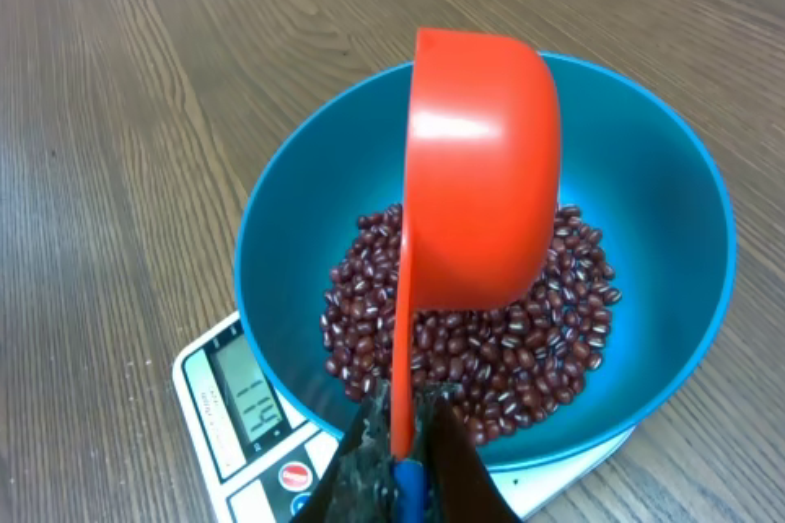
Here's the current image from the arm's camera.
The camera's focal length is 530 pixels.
> Lining up with the red scoop near (482,165) — what's the left/right and up/down move for the gripper? No need to be exact. Answer in a sentence.
Correction is 12 millimetres right and 41 millimetres up.
> What advance is still needed to bring the fingertips level with the red scoop near (482,165)? No need to be exact. Tell me briefly.
About 21 millimetres along the axis.
